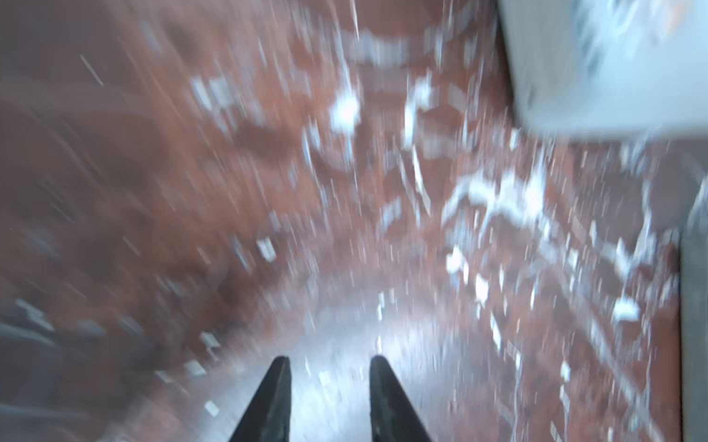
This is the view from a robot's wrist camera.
Q: Which of point (682, 336) and point (22, 152) is at the greater distance from the camera?
A: point (682, 336)
Q: Guess how far point (413, 338) is from the lens.
A: 17.6 cm
Q: I'd like the distance from the camera to point (252, 220).
A: 14.4 cm
Q: closer one? point (493, 410) / point (287, 143)
A: point (287, 143)
